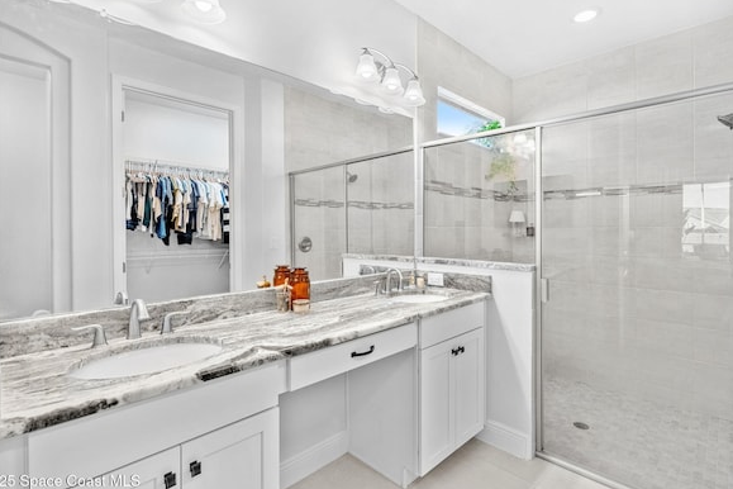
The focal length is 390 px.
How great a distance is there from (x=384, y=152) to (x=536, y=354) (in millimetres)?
1394

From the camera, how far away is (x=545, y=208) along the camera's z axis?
2.04 m

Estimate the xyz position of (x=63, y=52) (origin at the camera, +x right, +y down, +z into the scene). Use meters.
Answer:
(-0.94, -0.60, 1.23)

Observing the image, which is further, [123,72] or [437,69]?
[437,69]

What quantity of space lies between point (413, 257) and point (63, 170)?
1.78 metres

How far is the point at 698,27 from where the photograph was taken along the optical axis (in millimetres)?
2451

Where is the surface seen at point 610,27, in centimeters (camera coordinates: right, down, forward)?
(163, -145, 255)

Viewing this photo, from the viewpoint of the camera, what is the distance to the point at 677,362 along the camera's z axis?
1.95 meters

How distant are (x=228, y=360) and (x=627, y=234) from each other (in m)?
1.91

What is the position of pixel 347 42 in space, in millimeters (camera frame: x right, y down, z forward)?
(-104, -1117, 2137)

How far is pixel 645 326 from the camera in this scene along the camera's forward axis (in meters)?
2.01

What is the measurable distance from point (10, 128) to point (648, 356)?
2.77m

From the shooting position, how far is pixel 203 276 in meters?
1.55

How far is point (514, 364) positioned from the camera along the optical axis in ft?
6.79

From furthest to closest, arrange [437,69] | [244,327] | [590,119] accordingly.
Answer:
1. [437,69]
2. [590,119]
3. [244,327]

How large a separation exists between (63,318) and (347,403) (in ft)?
4.33

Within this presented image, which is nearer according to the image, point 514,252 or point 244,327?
point 244,327

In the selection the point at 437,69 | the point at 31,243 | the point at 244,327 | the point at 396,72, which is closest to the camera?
the point at 31,243

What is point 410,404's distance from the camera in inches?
68.5

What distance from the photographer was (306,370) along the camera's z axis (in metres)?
1.29

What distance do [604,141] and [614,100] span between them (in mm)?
1237

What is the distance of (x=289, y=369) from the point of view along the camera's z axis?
1.24 metres

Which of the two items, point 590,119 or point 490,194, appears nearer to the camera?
point 590,119
